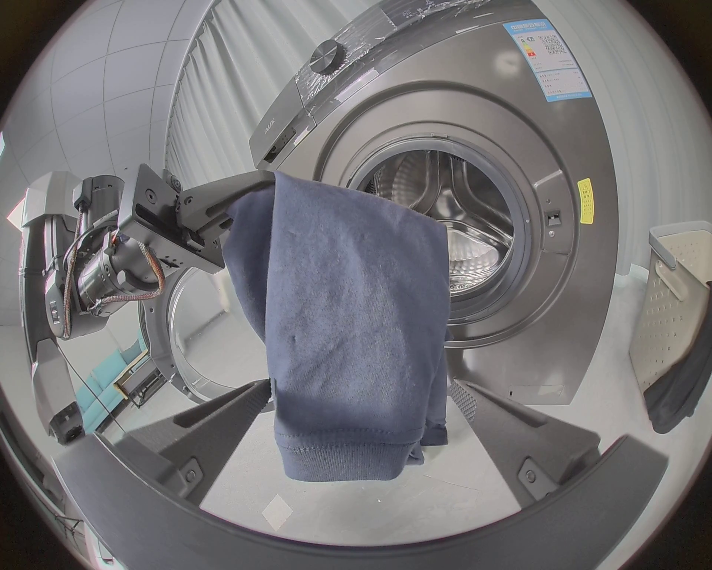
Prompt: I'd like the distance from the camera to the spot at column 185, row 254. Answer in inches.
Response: 4.4in.

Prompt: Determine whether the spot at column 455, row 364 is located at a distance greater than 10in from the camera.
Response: Yes.

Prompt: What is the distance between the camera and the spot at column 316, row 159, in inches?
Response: 12.1in.

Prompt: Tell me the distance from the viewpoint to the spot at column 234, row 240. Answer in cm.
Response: 10.9cm.

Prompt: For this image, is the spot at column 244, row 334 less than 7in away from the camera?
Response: No.

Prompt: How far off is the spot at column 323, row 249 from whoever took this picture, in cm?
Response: 10.6cm.

